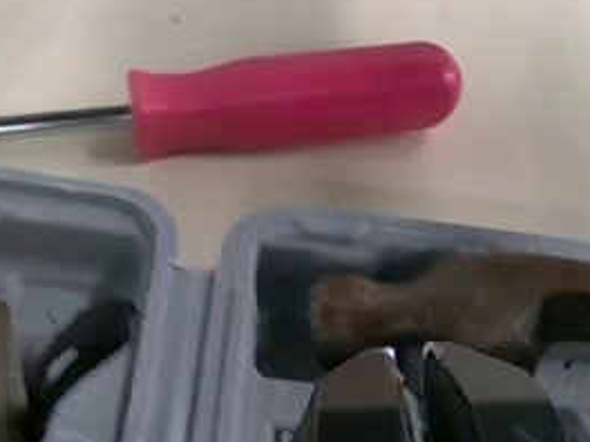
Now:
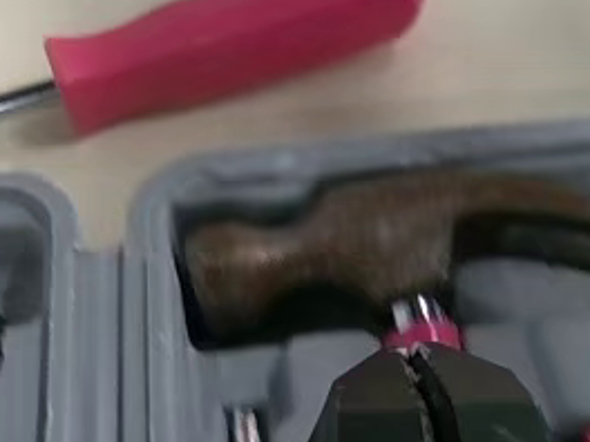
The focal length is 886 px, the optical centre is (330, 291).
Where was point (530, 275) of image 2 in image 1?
[553, 370]
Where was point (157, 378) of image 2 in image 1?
[227, 388]
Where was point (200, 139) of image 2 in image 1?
[282, 193]
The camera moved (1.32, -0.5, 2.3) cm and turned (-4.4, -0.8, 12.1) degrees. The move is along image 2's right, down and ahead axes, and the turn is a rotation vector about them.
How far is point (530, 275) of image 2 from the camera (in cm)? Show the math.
Match in image 1: (553, 370)
Lens distortion: small
With the camera's turn undone = (553, 370) rotated by (4.4, 0.8, -12.1) degrees = (570, 253)
Disparity in x = 570 - 530 = 40 px
Pixels from centre = 570 - 330 = 240 px
Depth = (focal length * move right - pixels from centre * move ahead) / disparity = (886 * 1.32 - 240 * 2.3) / 40 = (1169.52 - 552) / 40 = 617.52 / 40 = 15.4 cm
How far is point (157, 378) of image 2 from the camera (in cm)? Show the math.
Match in image 1: (227, 388)
Lens distortion: small
With the camera's turn undone = (227, 388) rotated by (4.4, 0.8, -12.1) degrees = (255, 338)
Disparity in x = 255 - 157 = 98 px
Pixels from centre = 255 - 330 = -75 px
Depth = (focal length * move right - pixels from centre * move ahead) / disparity = (886 * 1.32 - (-75) * 2.3) / 98 = (1169.52 - (-172.5)) / 98 = 1342.02 / 98 = 13.7 cm
